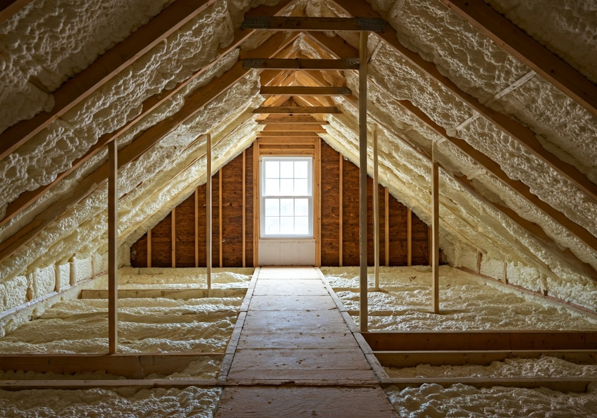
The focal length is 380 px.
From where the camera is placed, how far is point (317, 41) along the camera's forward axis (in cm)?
363

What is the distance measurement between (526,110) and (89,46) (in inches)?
104

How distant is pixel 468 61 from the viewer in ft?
8.16

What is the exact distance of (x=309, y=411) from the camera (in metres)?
2.00

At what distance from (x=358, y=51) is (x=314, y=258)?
4611 mm

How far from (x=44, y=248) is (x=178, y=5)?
289 cm

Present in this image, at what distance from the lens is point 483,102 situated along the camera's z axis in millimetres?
2689

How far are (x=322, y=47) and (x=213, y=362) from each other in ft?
9.70

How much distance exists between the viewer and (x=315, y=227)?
24.6 feet

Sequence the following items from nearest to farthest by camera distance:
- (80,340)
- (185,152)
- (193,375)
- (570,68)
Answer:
(570,68), (193,375), (80,340), (185,152)

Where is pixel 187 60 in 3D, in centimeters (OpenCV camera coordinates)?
(-80, -107, 276)

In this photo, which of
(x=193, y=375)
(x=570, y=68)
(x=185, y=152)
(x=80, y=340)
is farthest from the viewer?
(x=185, y=152)

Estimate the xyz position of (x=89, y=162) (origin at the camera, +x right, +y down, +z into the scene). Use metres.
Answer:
(-1.65, -0.37, 3.03)

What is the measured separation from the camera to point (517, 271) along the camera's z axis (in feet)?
17.0

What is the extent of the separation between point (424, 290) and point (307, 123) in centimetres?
312

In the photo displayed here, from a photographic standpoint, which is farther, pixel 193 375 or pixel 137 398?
pixel 193 375

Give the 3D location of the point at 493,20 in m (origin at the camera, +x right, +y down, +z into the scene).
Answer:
(1.04, -1.00, 2.05)

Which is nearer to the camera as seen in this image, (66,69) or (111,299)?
(66,69)

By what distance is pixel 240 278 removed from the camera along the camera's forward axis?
6289mm

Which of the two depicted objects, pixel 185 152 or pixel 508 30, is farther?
pixel 185 152

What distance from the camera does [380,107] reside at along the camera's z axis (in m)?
3.90

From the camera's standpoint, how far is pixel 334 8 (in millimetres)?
3242

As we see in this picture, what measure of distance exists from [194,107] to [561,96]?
8.83ft
